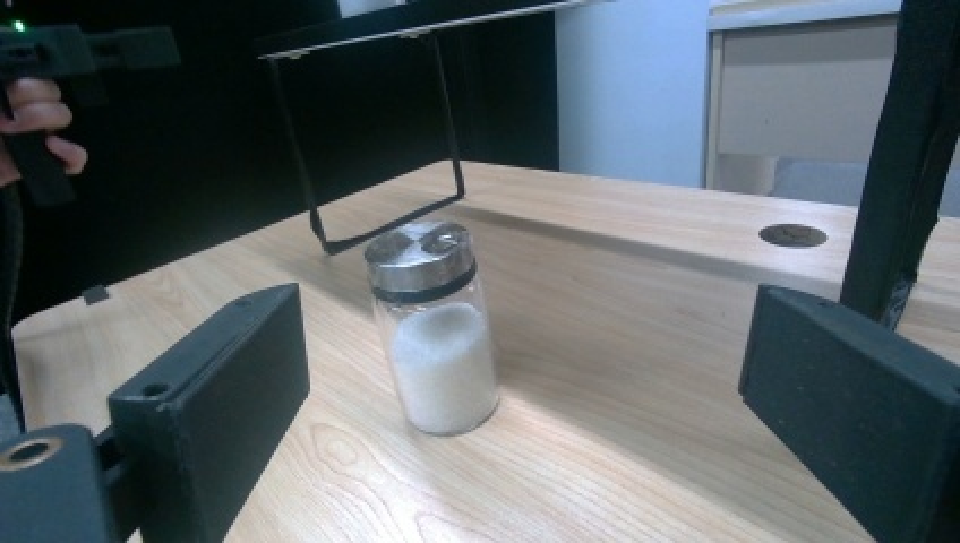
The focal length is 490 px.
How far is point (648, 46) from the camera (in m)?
1.618
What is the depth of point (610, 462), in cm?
28.6
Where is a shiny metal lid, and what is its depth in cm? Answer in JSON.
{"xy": [422, 261], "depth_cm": 27.4}
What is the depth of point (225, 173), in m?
0.848
